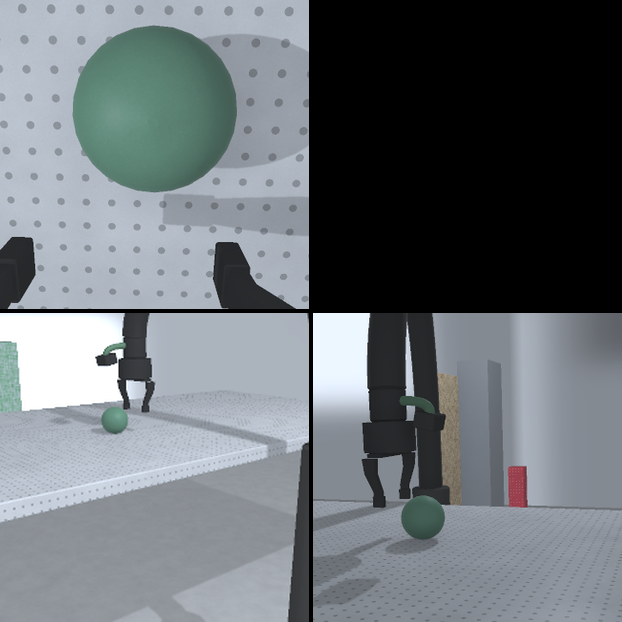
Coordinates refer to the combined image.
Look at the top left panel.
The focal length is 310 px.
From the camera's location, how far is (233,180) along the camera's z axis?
167 mm

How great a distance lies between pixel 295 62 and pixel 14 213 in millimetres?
165

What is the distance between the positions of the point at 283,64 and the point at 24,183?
0.479ft

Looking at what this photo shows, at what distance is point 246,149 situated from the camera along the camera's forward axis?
0.163 m

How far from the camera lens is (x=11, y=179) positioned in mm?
168

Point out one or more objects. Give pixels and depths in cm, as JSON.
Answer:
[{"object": "ball", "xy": [154, 109], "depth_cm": 9.5}]

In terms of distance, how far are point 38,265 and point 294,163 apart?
0.501ft

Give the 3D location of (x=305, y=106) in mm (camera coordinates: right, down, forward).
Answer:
(74, -24, 157)

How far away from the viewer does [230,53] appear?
0.498 ft

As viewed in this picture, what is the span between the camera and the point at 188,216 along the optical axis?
0.564 ft

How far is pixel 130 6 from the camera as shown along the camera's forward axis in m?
0.147

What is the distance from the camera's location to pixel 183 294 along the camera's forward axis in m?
0.183

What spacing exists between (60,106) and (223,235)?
0.111 m

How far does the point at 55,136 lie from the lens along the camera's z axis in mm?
162

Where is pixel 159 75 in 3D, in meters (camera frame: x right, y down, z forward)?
(0.002, -0.024, 0.095)
